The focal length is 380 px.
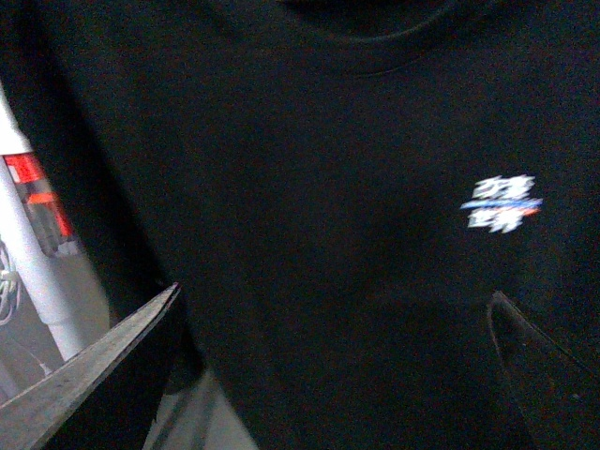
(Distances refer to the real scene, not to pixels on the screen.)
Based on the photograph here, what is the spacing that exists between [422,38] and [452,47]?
19mm

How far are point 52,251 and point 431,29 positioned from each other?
0.592m

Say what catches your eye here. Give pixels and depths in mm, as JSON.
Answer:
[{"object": "logo", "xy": [502, 203], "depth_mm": 237}]

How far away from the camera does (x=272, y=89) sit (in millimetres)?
207

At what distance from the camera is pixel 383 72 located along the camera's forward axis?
0.197 metres

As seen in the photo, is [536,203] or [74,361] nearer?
[74,361]

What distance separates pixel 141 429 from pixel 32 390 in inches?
1.04

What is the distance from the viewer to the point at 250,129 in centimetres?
22.0

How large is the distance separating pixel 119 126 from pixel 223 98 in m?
0.068

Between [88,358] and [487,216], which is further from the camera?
[487,216]

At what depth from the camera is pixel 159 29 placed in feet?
0.657

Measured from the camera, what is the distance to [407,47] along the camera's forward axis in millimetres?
188

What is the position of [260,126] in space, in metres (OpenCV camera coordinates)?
(-0.023, -0.061, 0.218)

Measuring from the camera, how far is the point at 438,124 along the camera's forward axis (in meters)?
0.211

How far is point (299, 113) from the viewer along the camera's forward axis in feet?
0.696

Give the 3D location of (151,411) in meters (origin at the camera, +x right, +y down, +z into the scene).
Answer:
(-0.034, 0.041, 0.085)

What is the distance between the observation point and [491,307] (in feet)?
0.338
